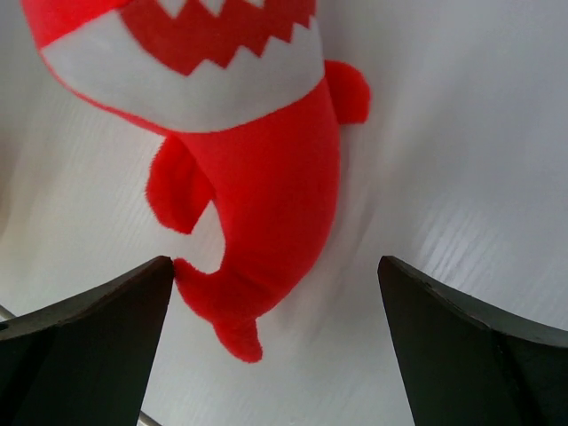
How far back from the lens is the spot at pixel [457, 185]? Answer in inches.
7.1in or so.

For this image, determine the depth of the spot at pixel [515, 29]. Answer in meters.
It's 0.171m away.

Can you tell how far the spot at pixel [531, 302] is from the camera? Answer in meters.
Somewhere near 0.177m.

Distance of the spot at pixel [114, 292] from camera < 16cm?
Yes.

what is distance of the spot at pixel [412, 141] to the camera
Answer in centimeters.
Somewhere near 18.5cm.

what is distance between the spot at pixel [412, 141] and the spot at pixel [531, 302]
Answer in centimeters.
The distance is about 10.3cm.

